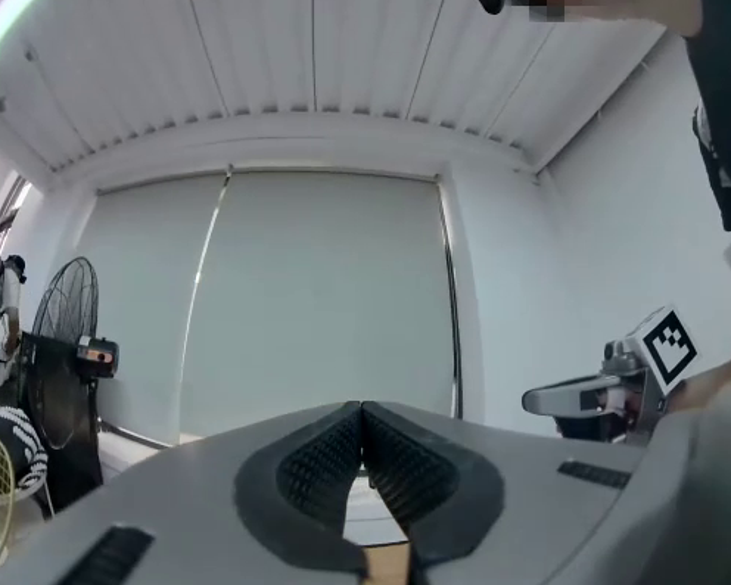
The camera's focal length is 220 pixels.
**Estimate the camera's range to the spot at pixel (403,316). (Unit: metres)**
1.328 metres

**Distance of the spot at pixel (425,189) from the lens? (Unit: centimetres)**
165.7 centimetres

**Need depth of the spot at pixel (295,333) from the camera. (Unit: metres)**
1.206 metres

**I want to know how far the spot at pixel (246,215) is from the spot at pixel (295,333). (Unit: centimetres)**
89.3 centimetres

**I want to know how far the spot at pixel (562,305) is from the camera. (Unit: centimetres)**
130.7 centimetres

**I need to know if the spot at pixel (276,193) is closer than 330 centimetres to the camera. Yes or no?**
Yes

